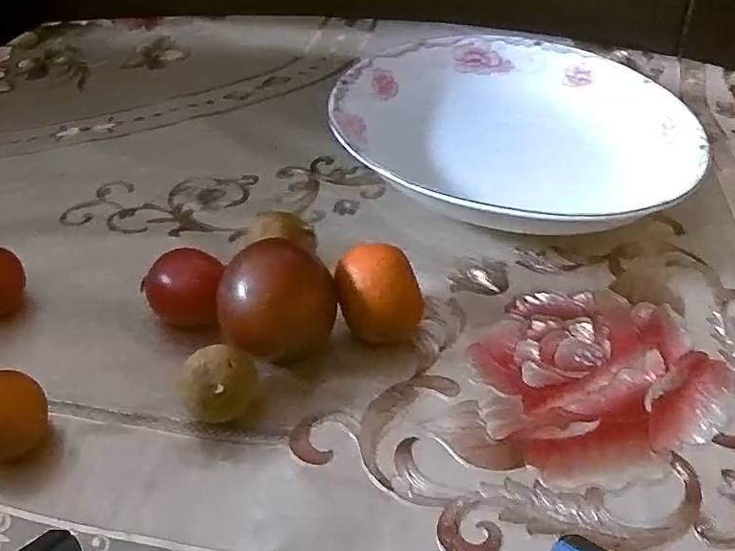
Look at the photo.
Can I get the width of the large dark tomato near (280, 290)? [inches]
About 1.6 inches

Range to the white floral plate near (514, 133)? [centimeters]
About 35.0 centimeters

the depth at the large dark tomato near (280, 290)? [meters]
About 0.232 meters

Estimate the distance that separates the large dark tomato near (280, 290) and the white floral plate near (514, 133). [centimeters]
About 19.1 centimeters

